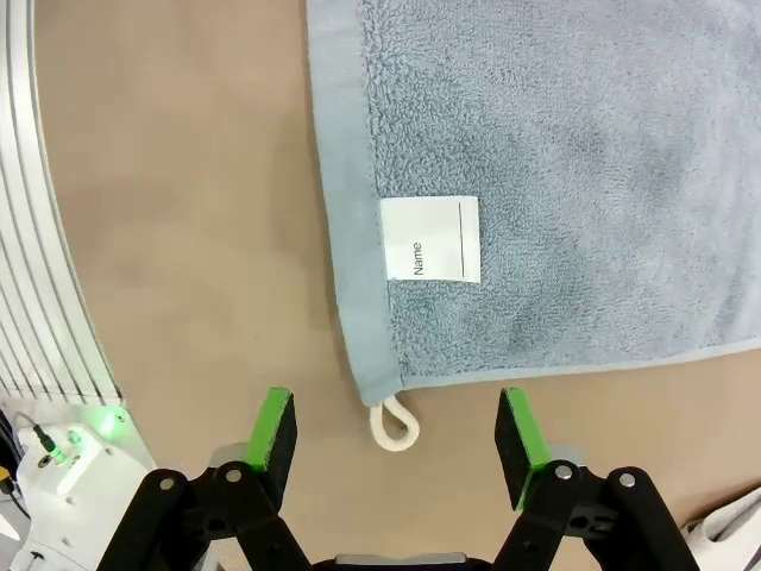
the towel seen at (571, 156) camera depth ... 13.6 cm.
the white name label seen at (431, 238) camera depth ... 15.1 cm.
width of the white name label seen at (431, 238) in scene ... 3.4 cm.
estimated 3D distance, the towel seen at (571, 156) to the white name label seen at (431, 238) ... 5.9 cm.
